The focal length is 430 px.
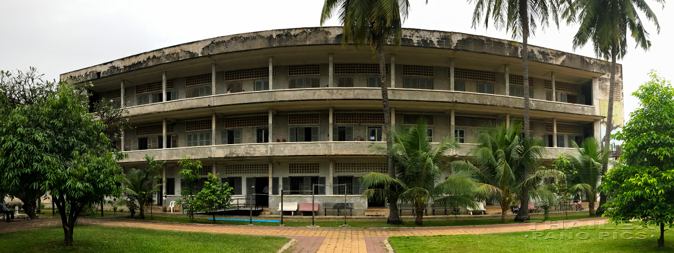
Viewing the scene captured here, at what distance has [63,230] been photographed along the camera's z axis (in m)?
16.0

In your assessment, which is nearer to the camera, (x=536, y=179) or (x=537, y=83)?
(x=536, y=179)

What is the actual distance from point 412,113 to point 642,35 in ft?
44.9

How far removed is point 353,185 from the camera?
2580cm

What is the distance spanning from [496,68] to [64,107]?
23705 mm

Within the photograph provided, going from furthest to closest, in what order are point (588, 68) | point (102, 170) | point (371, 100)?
point (588, 68) > point (371, 100) > point (102, 170)

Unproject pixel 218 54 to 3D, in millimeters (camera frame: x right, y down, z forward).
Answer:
(-6876, -4187, 25250)

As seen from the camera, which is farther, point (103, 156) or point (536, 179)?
point (536, 179)

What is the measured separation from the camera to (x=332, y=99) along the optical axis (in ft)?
78.5

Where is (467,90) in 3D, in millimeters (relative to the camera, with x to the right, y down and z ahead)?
(8274, -2284, 27453)

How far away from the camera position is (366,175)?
18266 millimetres

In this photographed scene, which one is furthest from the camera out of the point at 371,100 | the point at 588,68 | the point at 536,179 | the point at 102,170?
the point at 588,68

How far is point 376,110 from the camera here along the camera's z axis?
2589 centimetres

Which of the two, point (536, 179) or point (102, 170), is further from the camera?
point (536, 179)

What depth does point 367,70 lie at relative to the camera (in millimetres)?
26328

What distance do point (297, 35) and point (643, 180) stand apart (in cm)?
1785

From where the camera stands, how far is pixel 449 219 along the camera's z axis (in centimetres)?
2188

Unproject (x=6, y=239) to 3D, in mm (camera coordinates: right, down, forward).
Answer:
(-10407, 3546, 13695)

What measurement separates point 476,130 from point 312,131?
1034cm

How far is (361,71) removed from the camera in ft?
86.5

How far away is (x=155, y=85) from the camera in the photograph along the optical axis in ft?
99.0

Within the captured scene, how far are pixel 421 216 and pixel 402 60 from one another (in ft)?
35.2

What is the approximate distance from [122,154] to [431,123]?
61.1 feet
